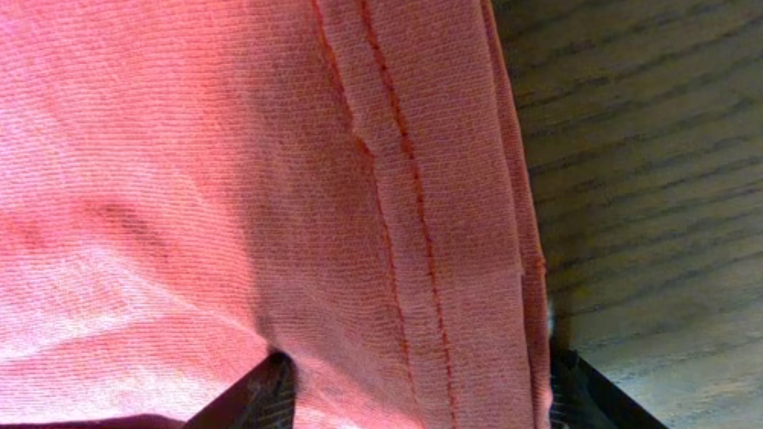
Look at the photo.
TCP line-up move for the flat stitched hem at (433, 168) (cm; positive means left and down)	(0, -4)
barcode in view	nope
